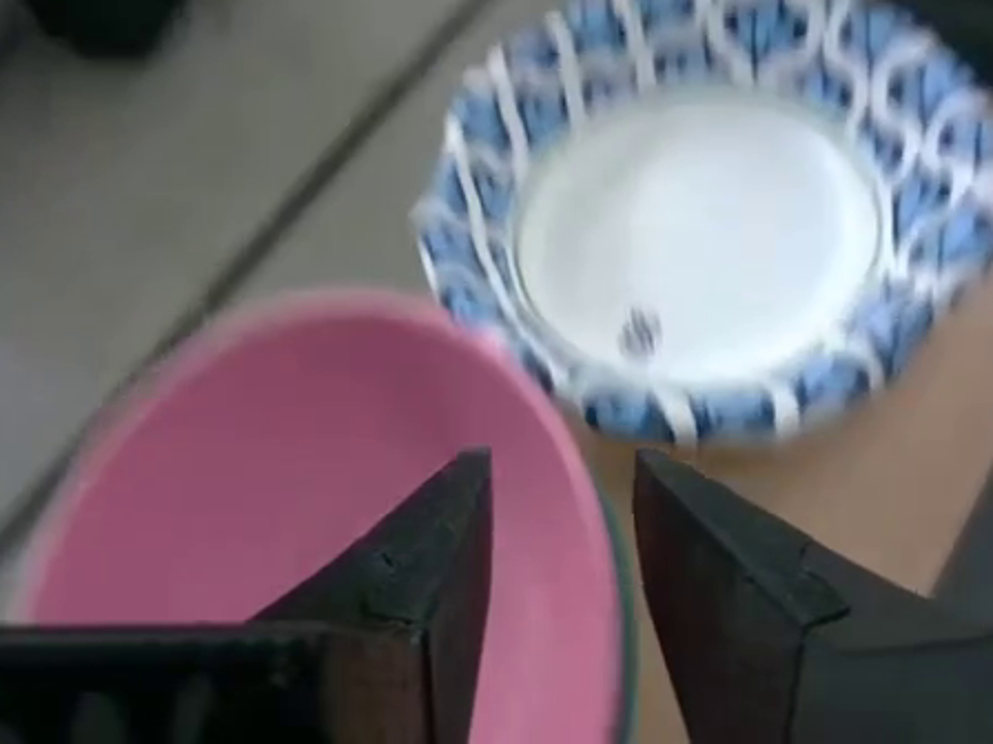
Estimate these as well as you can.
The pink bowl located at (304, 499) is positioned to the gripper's left.
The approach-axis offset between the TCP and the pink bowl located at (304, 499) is 8.5 cm.
